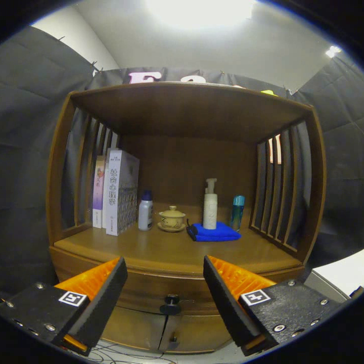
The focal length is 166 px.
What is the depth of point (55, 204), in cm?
28.8
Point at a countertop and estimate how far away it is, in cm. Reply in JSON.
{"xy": [159, 248], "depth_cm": 35.4}
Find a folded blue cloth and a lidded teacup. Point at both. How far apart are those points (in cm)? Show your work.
Folded blue cloth: at (214, 232), depth: about 42.3 cm
Lidded teacup: at (172, 219), depth: about 46.3 cm
Difference across the image: about 11.9 cm
Depth difference = 46.3 - 42.3 = 4.0 cm
Straight-line distance = sqrt(difference across the image^2 + depth difference^2) = sqrt(11.9^2 + 4.0^2) = 12.6 cm
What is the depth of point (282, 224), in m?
0.341
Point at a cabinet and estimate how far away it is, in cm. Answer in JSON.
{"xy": [185, 177], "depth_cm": 58.0}
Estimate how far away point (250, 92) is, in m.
0.220
